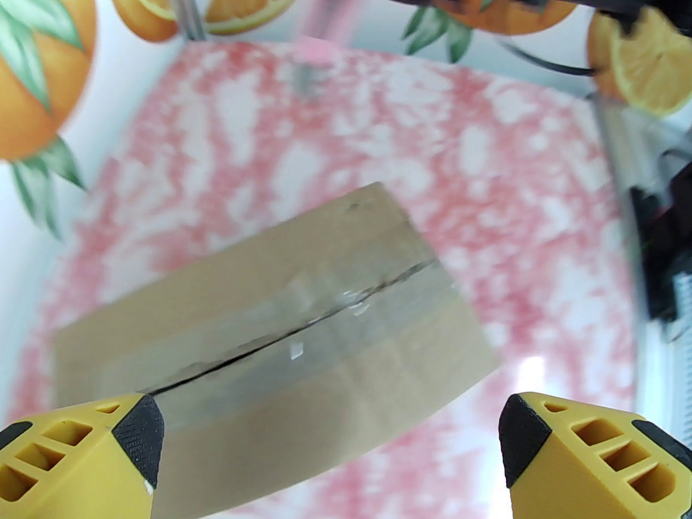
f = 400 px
Say how the jaws should travel, in their own frame, to arrive at the pink cutter located at (321,27). -> You'd move 0.8cm right, 9.1cm up and 15.9cm forward.
